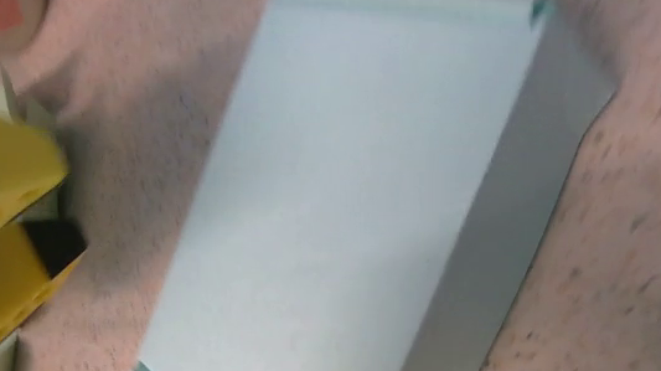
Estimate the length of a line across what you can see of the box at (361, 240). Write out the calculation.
Actual size ≈ 11.3 cm
Edges: (204, 167), (508, 310)
Apparent size = sqrt((508 - 204)^2 + (310 - 167)^2) = 336 px
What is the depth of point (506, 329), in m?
0.15
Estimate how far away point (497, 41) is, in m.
0.12
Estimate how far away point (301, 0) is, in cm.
15.7
